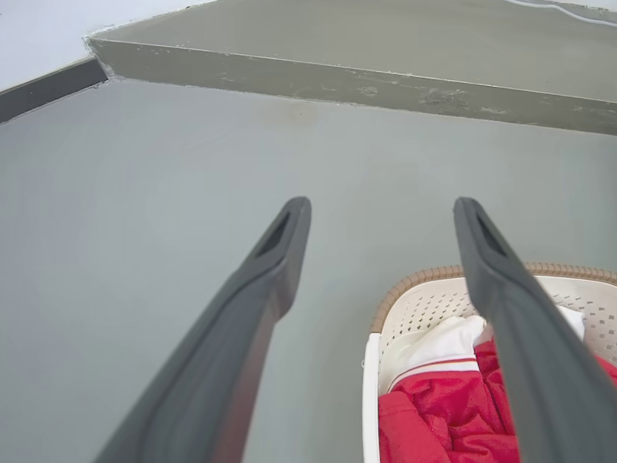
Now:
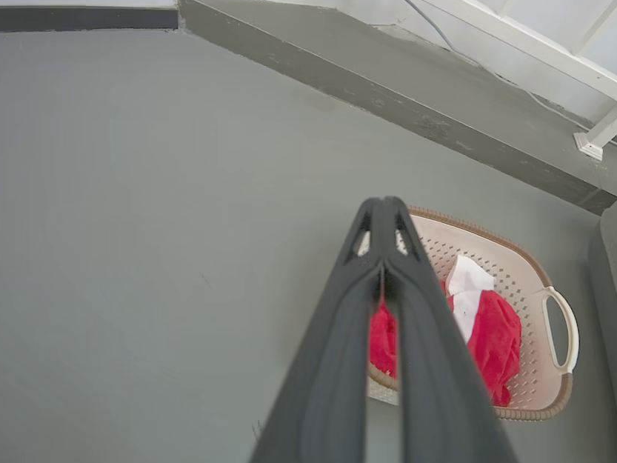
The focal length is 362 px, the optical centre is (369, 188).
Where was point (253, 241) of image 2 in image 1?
hidden
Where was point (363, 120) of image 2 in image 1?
[357, 118]
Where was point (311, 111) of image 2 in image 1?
[289, 130]
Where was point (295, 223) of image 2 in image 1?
[301, 298]
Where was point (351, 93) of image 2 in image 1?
[332, 90]
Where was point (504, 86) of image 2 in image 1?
[524, 9]
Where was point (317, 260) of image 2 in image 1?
[339, 344]
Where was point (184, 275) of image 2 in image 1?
hidden
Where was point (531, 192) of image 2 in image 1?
[595, 143]
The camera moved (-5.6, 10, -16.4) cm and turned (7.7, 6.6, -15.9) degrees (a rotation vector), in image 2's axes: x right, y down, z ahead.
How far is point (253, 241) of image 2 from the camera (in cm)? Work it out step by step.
Match in image 1: hidden, so can't triangulate
Depth ~ 52.2 cm
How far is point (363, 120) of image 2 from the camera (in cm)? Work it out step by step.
Match in image 1: (357, 118)
Lens distortion: small
Corrected for the turn = (357, 118) rotated by (-7.7, -6.6, 15.9) degrees = (329, 160)
Disparity in y = 160 - 120 = 40 px
Pixels from centre = 160 - 188 = -28 px
Depth = (focal length * move down - pixels from centre * move ahead) / disparity = (362 * 10 - (-28) * (-16.4)) / 40 = (3620 - 459.2) / 40 = 3160.8 / 40 = 79.0 cm
